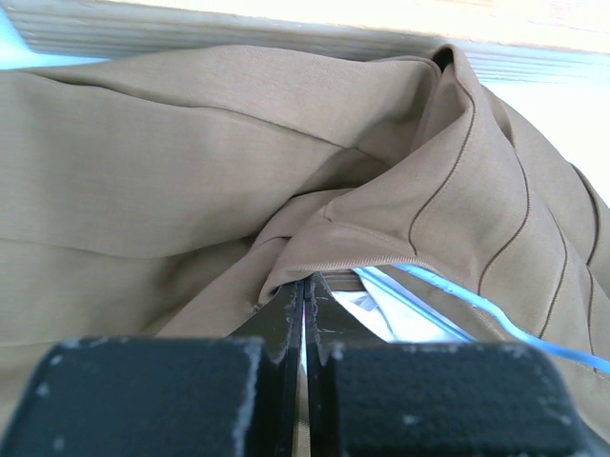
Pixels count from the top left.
Q: Give me the depth of point (399, 307). Measure in centimetres.
A: around 17.1 centimeters
Q: depth of point (541, 160) relative to point (115, 75), how much more
Measure in centimetres.
A: around 7.8 centimeters
Q: Can you tell how far point (375, 114) is from the camera in centimetres?
A: around 17.3 centimeters
